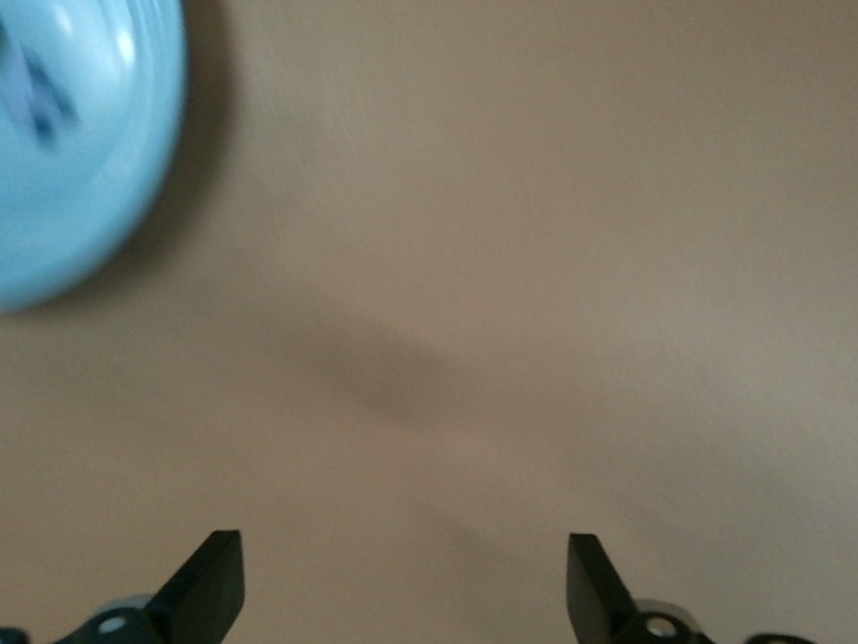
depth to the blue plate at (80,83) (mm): 218
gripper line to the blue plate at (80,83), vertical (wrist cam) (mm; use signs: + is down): -163
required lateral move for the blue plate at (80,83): left
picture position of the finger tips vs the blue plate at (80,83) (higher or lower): lower
